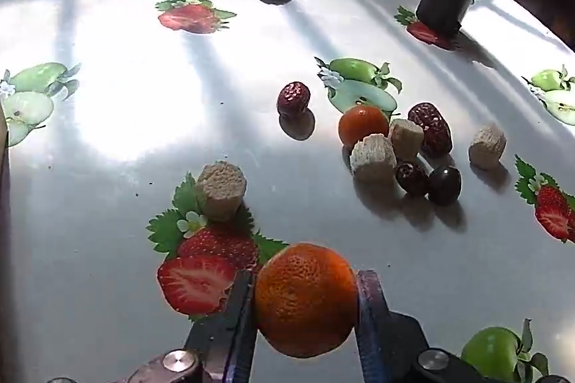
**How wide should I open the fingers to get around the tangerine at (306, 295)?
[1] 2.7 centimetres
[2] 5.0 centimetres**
[1]

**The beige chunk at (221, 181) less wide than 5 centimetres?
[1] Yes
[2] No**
[1]

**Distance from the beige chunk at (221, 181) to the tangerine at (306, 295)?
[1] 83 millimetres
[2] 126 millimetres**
[2]

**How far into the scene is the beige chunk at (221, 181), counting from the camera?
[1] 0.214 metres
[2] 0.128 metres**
[1]

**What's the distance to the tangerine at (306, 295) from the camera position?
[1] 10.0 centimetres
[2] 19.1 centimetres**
[1]

